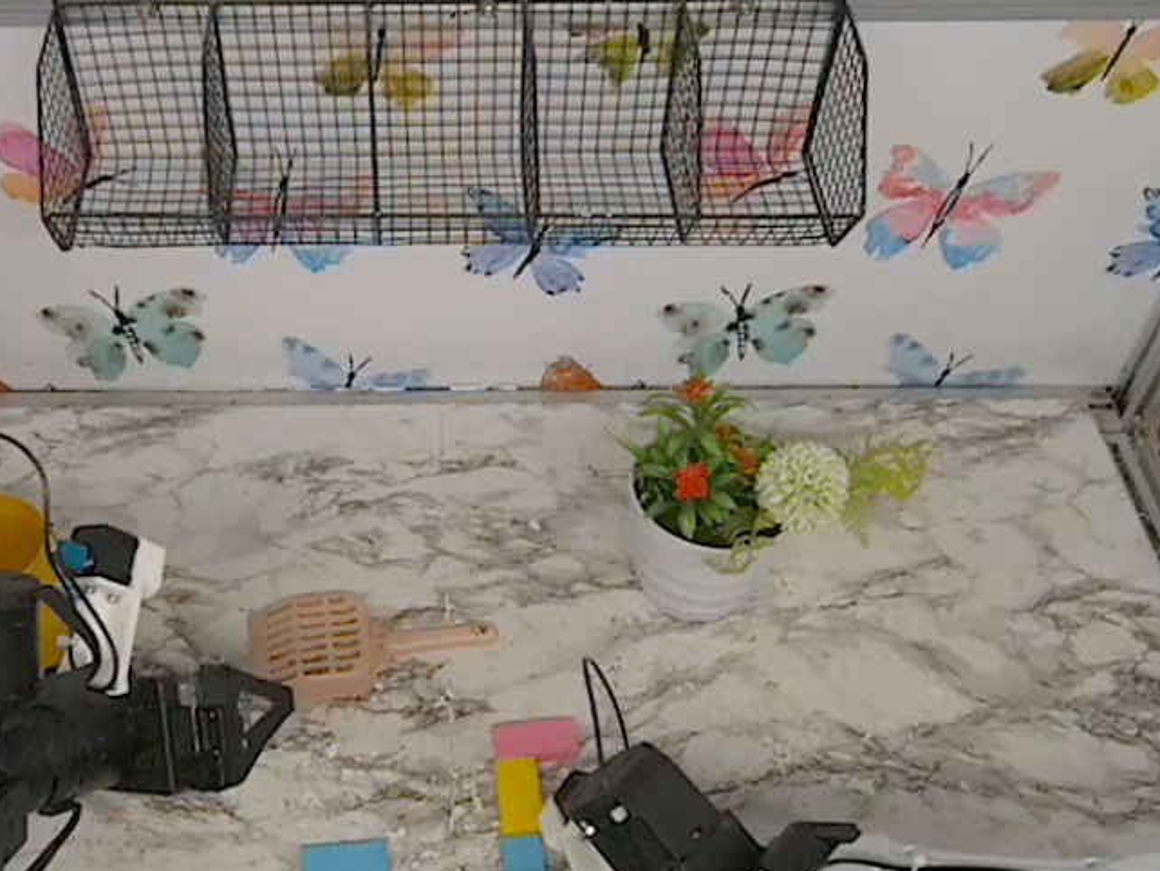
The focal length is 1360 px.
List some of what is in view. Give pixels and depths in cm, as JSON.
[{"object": "pink building block", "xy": [515, 741], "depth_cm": 102.3}, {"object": "white pot artificial flowers", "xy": [712, 499], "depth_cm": 97.0}, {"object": "beige plastic slotted scoop", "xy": [318, 646], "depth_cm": 104.7}]
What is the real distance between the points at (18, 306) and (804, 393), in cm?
71.3
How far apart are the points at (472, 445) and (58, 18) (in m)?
0.478
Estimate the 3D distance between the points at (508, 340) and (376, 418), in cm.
13.9
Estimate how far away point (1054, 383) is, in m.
1.266
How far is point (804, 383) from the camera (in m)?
1.265
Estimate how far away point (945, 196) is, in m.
1.119
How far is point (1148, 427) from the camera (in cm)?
126.4
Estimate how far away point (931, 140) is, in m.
1.084
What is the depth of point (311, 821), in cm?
97.0
